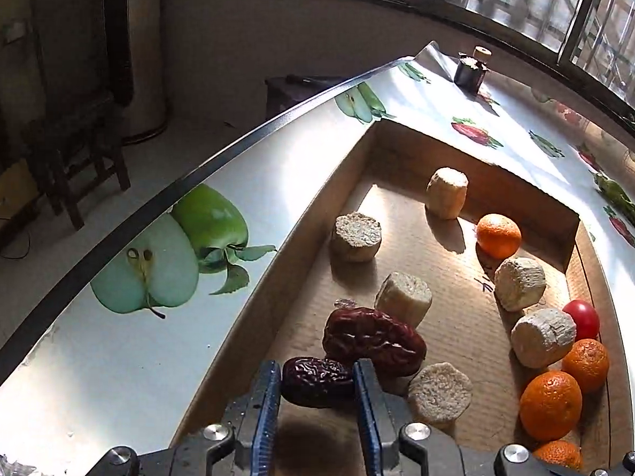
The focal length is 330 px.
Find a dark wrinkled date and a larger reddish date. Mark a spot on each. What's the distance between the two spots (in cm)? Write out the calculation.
Dark wrinkled date: at (315, 382), depth ≈ 11.2 cm
Larger reddish date: at (371, 337), depth ≈ 12.7 cm
Difference in the image plane ≈ 2.6 cm
Depth difference = 12.7 - 11.2 = 1.5 cm
Total distance = sqrt(difference in the image plane^2 + depth difference^2) = sqrt(2.6^2 + 1.5^2) = 3.0 cm
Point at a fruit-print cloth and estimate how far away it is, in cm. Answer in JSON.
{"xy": [105, 350], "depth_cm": 11.9}
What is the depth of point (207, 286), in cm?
15.5
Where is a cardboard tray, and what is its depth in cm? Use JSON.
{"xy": [458, 297], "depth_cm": 17.8}
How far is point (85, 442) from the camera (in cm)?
9.8
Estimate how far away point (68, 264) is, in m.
0.986
